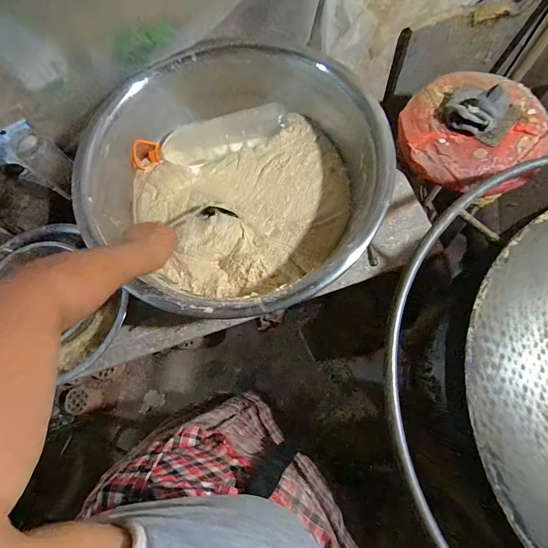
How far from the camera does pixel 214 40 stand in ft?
2.375

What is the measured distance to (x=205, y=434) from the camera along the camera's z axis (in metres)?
0.481

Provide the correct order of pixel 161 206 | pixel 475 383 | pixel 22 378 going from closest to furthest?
pixel 22 378, pixel 475 383, pixel 161 206

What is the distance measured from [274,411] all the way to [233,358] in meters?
0.261

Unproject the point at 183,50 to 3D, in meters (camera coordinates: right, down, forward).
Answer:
(-0.191, -0.470, 0.718)

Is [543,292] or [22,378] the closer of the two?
[22,378]

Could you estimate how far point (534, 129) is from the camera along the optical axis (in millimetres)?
745

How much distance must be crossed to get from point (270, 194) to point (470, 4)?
700mm

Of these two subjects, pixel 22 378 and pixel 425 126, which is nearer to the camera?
pixel 22 378

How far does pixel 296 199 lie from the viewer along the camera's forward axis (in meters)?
0.752

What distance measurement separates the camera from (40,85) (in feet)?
2.396

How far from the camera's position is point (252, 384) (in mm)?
1329

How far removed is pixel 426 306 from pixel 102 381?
3.867ft

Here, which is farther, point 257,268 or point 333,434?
point 333,434

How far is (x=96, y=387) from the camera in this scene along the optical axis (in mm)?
1291

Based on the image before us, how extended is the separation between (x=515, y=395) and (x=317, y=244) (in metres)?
0.423

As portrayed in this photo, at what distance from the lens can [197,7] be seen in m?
0.668

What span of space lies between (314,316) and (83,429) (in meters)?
0.954

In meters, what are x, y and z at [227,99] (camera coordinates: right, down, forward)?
(-0.111, -0.419, 0.819)

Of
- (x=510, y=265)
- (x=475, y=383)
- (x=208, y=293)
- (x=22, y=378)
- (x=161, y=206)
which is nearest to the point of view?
(x=22, y=378)

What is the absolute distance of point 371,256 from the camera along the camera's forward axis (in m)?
0.744

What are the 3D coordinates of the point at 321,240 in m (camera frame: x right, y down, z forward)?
(0.103, -0.071, 0.732)

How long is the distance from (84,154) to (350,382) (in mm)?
1081
